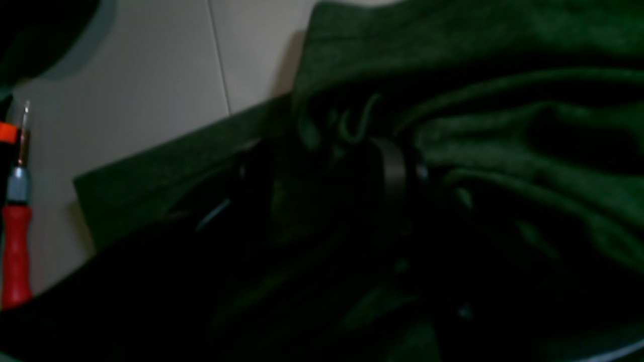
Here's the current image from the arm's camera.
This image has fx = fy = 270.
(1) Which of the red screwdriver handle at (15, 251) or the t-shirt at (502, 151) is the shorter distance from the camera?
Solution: the t-shirt
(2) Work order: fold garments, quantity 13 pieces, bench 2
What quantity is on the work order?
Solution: 13 pieces
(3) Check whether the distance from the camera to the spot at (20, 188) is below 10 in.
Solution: yes
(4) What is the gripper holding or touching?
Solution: Apparently the dark green fabric
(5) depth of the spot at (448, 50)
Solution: about 4.7 in
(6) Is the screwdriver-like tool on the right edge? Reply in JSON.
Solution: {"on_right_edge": false, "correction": "It is at the left edge"}
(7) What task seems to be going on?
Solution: The gripper seems to be handling or folding a dark green piece of fabric on a pale surface.
